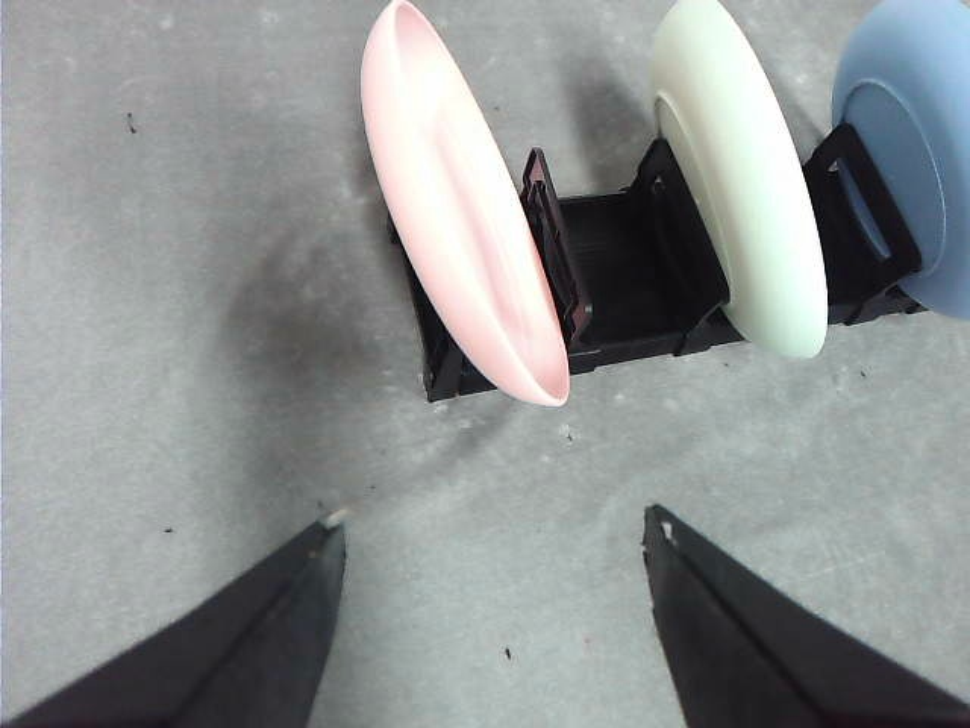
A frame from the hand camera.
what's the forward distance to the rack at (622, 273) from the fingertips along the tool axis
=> 33.4 cm
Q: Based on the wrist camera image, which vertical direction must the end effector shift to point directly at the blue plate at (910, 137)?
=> up
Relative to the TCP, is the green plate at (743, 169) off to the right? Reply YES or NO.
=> YES
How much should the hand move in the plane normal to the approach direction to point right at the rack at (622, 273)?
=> right by 8.0 cm / down by 3.0 cm
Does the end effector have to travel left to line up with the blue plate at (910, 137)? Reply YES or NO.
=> NO
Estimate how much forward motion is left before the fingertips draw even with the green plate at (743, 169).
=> 19.7 cm
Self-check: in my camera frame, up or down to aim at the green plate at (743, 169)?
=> up
